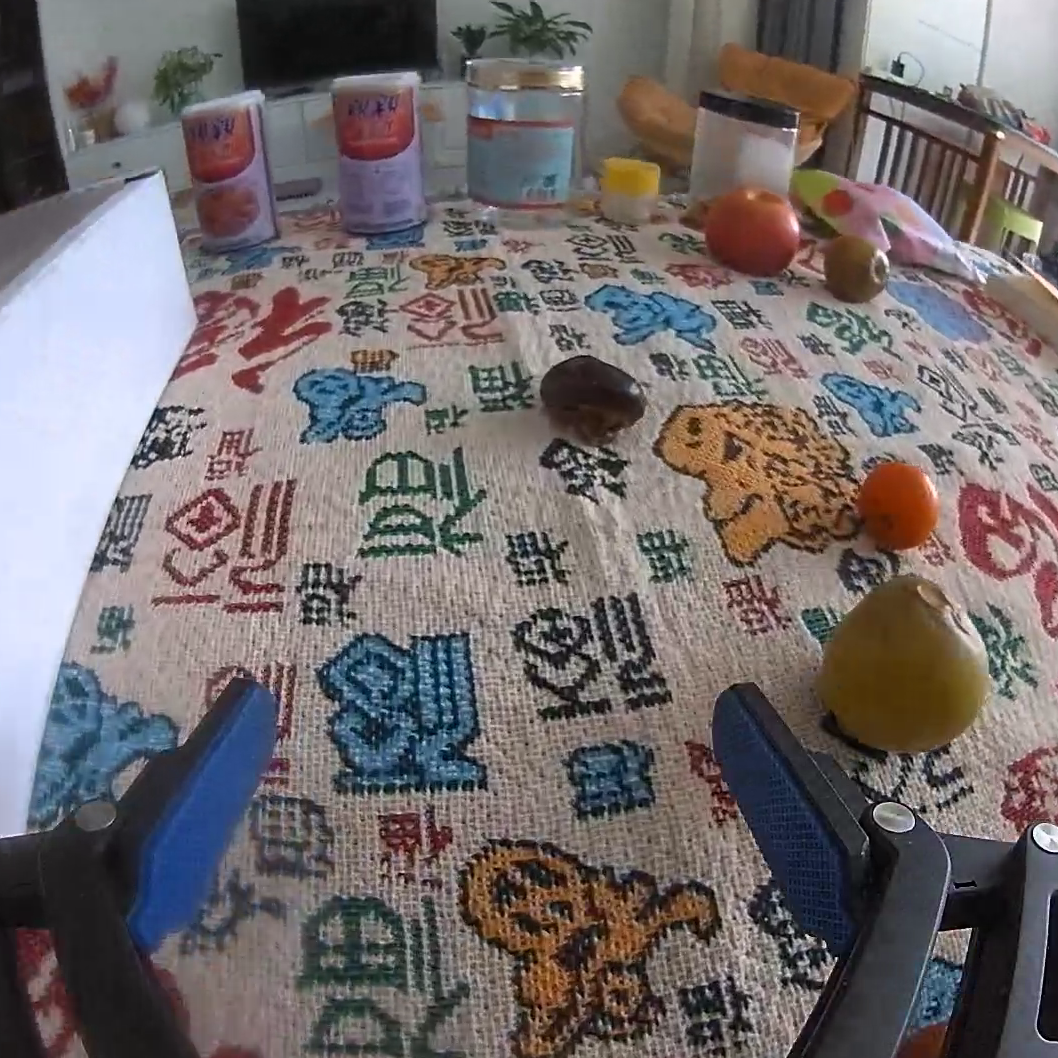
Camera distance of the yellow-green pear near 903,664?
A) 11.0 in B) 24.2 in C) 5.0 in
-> C) 5.0 in
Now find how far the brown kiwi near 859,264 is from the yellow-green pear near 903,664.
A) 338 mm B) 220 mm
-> A) 338 mm
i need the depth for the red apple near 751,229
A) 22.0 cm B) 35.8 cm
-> B) 35.8 cm
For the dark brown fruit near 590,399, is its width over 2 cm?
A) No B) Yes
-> B) Yes
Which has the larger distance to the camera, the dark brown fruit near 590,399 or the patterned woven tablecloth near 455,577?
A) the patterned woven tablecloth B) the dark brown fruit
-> B) the dark brown fruit
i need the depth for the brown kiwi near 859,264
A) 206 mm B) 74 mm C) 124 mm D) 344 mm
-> D) 344 mm
